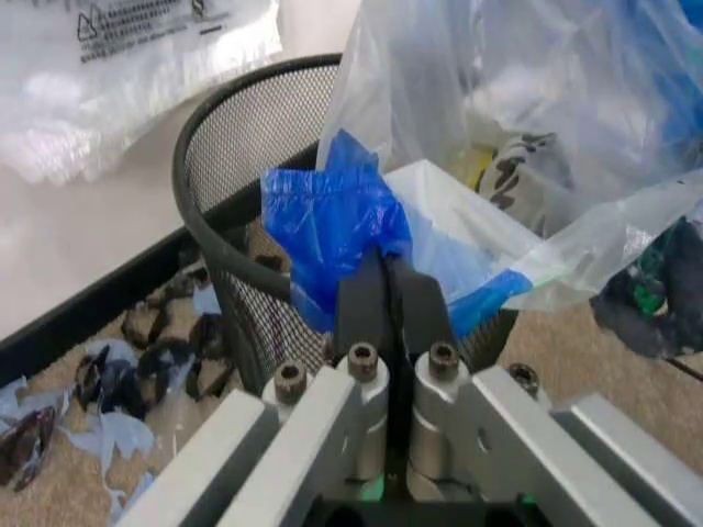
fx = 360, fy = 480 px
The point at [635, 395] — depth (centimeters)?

42.6 centimeters.

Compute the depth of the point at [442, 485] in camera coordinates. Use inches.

3.6 inches.

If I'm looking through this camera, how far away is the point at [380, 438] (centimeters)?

8.7 centimeters.

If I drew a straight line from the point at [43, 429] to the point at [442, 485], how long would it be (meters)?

0.465 meters.

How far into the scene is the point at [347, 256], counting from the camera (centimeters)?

13.1 centimeters.

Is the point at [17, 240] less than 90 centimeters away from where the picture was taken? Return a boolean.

True

